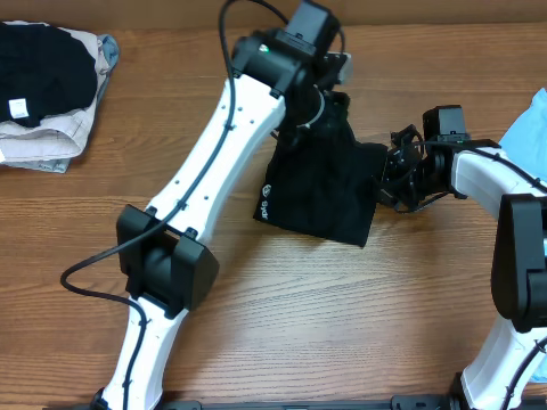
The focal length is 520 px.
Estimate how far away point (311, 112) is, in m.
0.672
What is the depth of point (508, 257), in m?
0.513
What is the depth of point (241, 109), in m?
0.530
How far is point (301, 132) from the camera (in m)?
0.716
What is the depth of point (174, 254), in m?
0.491
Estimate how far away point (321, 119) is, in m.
0.698
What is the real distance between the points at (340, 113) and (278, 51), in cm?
17.5
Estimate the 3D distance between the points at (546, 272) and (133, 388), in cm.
48.1
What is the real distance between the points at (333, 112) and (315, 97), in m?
0.047
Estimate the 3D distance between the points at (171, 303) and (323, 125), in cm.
31.2
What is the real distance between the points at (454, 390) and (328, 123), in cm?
40.7
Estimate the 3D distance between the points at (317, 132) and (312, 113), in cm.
3.6
